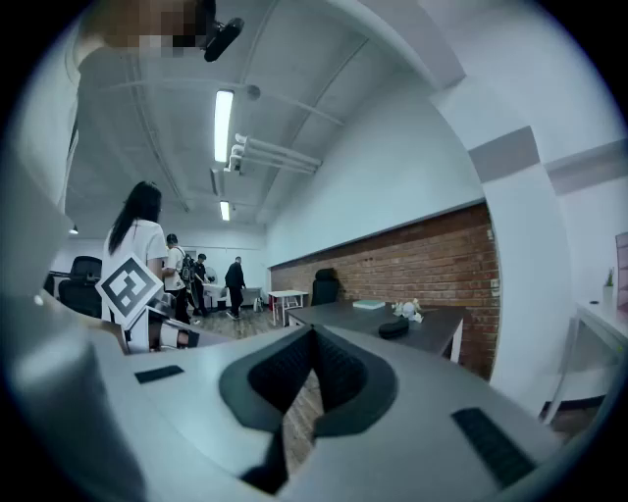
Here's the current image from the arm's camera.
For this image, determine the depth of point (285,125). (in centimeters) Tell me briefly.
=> From the lens, point (285,125) is about 187 centimeters away.
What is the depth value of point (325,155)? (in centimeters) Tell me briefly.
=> From the lens, point (325,155) is about 208 centimeters away.
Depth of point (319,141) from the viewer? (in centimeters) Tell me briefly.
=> The range from the camera to point (319,141) is 210 centimeters.
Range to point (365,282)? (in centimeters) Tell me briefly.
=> The distance between the lens and point (365,282) is 153 centimeters.
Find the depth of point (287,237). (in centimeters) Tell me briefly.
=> The distance between the lens and point (287,237) is 329 centimeters.
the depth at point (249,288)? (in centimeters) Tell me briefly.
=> The picture puts point (249,288) at a depth of 455 centimeters.
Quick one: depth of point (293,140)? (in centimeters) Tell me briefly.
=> Looking through the camera, point (293,140) is about 202 centimeters away.
